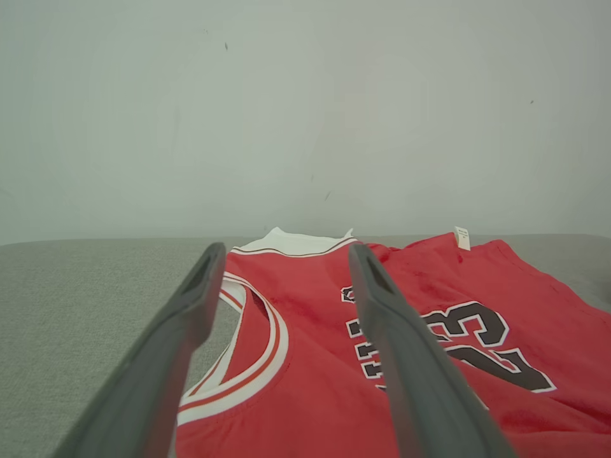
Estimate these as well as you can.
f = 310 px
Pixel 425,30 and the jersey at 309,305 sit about forty-eight centimetres from each other.
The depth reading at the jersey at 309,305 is twenty-seven centimetres.
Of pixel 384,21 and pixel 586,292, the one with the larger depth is pixel 384,21.
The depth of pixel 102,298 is twenty-nine centimetres.
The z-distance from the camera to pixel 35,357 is twenty-two centimetres.
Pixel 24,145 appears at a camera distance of forty-five centimetres.
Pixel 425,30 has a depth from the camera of forty-nine centimetres.
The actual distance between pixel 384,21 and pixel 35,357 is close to fifty-nine centimetres.
